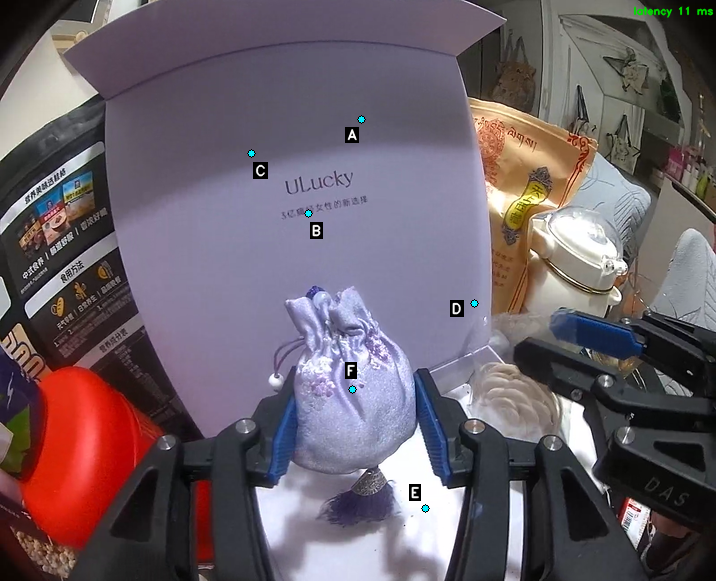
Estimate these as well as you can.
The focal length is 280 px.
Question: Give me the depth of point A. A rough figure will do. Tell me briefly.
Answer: Somewhere near 13 cm.

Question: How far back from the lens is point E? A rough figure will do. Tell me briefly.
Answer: About 15 cm.

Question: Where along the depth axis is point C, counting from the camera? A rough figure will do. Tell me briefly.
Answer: Maybe 11 cm.

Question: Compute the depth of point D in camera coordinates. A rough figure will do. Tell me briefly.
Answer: Depth: 18 cm.

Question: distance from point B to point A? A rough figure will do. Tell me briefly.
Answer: That's roughly 6 cm.

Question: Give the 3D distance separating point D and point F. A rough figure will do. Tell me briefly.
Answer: ~13 cm

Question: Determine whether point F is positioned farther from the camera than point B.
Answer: Nope

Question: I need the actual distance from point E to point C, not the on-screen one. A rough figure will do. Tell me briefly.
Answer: Straight line: 25 cm.

